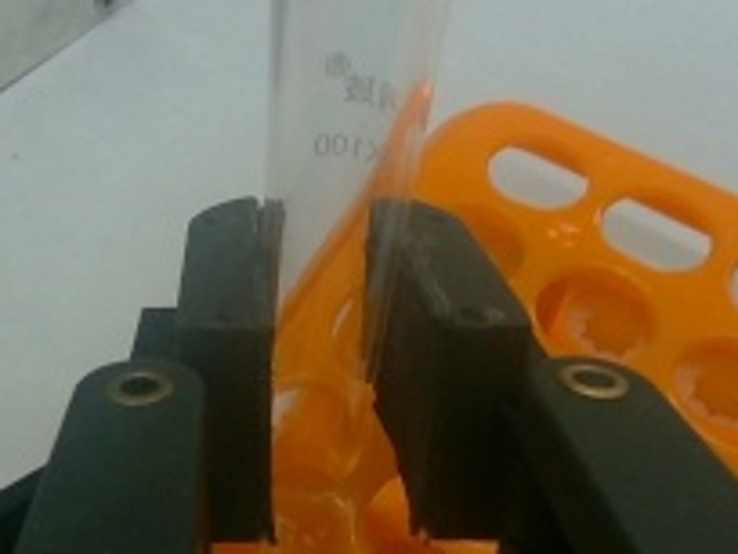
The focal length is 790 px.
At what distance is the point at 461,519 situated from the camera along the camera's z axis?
3.27 inches

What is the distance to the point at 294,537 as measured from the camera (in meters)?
0.103

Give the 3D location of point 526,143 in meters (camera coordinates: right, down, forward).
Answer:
(0.029, -0.025, 0.152)

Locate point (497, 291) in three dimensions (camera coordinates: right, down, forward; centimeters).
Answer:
(1.3, 0.1, 8.3)

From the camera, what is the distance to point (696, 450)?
68 millimetres

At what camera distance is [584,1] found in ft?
0.867

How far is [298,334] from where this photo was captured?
0.087 m

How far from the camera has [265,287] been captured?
0.082 m

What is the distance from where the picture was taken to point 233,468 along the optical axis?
0.079 m

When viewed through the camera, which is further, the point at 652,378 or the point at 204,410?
the point at 652,378

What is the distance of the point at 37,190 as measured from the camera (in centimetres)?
20.5

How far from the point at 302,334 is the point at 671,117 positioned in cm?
17.6

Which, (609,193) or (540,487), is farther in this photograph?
(609,193)

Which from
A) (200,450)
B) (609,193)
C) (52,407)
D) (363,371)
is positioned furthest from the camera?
(52,407)

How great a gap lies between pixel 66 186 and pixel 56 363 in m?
0.057

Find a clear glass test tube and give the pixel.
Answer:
[359,38]

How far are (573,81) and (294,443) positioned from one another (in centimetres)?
17.0

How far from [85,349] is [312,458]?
0.299ft
